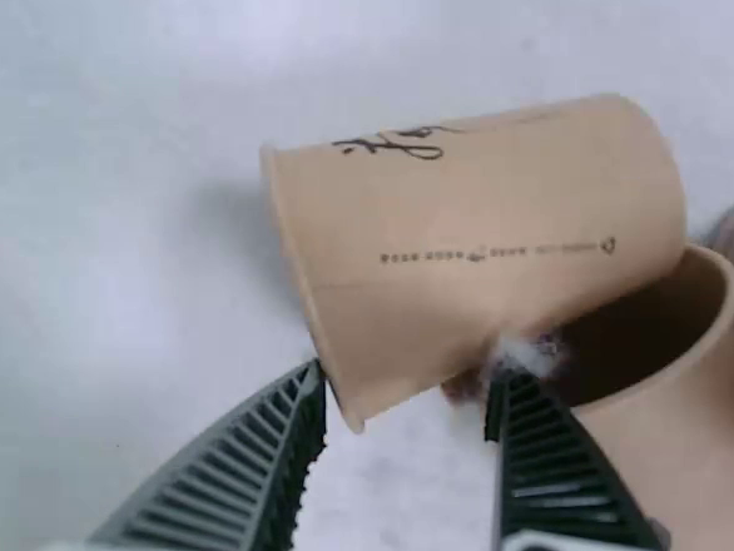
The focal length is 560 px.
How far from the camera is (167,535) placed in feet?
0.266

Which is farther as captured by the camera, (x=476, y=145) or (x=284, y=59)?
(x=284, y=59)

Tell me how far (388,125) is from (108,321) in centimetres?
11.1

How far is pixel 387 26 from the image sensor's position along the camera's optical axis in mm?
168

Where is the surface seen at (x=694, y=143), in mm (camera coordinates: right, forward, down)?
(98, 172, -40)

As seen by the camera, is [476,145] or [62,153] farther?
[62,153]

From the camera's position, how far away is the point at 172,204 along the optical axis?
0.179 meters

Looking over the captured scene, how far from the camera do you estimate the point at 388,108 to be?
0.172 m

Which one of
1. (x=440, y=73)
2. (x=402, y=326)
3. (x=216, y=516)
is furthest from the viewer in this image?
(x=440, y=73)

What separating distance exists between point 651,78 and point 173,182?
0.485ft

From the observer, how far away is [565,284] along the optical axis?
13.4cm

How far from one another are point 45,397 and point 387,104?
150 millimetres

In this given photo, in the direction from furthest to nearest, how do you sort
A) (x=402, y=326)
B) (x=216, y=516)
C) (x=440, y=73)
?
(x=440, y=73), (x=402, y=326), (x=216, y=516)

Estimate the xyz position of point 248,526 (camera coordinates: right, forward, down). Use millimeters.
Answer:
(-18, 85, 38)

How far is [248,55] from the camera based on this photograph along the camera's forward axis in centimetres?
17.0

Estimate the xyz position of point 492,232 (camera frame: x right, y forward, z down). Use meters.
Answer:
(0.028, 0.127, -0.010)

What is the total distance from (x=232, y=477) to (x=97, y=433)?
125 mm

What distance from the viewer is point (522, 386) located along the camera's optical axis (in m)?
0.116

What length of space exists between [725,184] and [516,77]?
0.072 metres

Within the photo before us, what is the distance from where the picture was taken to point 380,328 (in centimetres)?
12.6

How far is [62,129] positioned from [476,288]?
137mm

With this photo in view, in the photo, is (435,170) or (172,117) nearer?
(435,170)

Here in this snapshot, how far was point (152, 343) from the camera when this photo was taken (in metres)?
0.187
